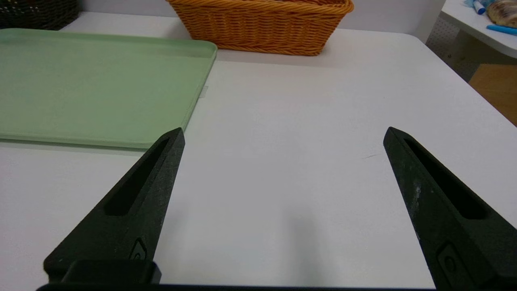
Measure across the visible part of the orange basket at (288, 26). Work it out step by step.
Real span ≈ 23.9 cm
Opposite edges: (186, 27), (335, 27)
Span in pixels = 335 - 186 = 149 px
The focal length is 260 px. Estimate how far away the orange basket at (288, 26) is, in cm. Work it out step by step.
Distance = focal length × real span / span in pixels = 260 × 23.9 / 149 = 41.7 cm
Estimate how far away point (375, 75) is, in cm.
41.3
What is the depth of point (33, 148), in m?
0.255
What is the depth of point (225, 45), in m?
0.451
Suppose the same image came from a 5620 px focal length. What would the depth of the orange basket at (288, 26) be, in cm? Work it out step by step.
Distance = focal length × real span / span in pixels = 5620 × 23.9 / 149 = 901.5 cm
